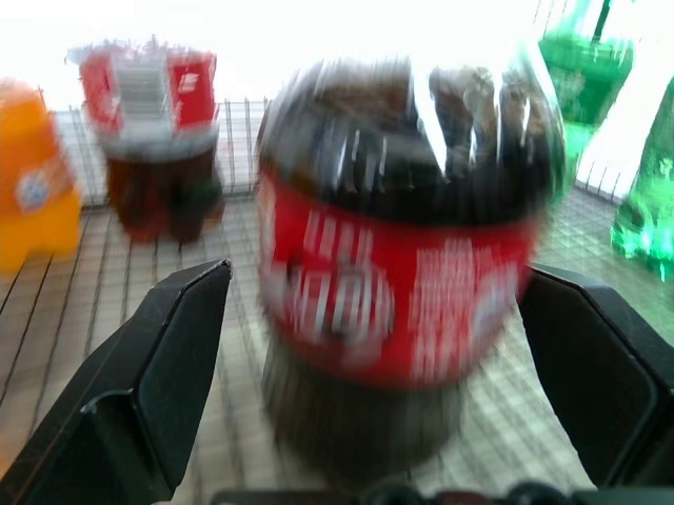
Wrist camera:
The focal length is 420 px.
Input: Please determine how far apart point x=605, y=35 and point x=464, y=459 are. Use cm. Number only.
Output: 25.2
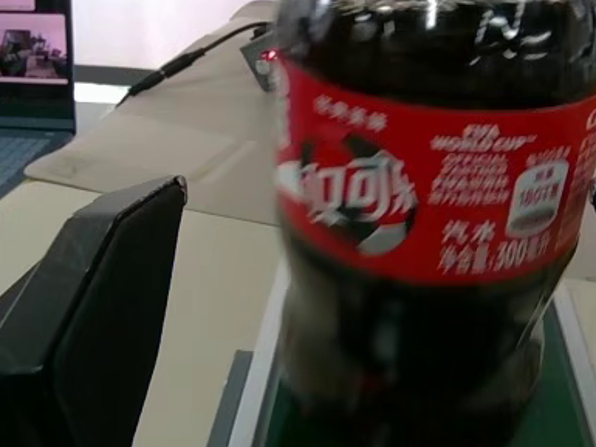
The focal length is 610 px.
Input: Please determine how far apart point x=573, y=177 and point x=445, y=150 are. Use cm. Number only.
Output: 2.4
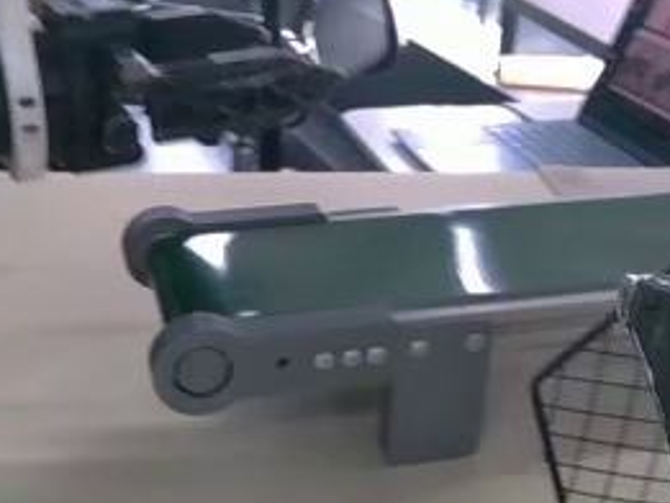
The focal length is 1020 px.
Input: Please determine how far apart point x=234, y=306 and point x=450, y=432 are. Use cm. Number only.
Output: 10.5
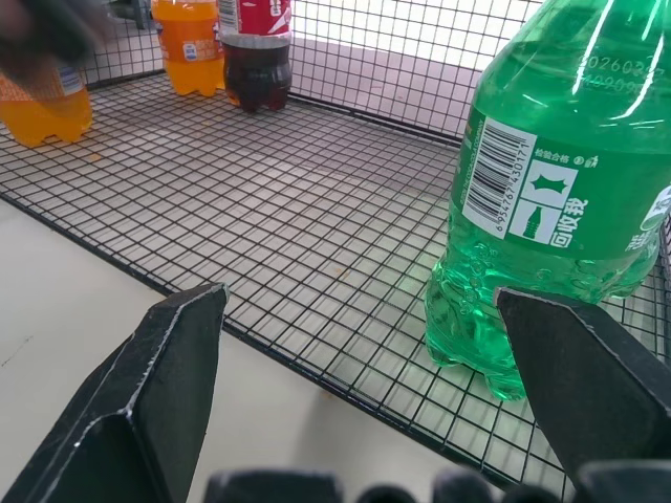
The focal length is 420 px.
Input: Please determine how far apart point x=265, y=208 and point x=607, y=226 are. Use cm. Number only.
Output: 19.4
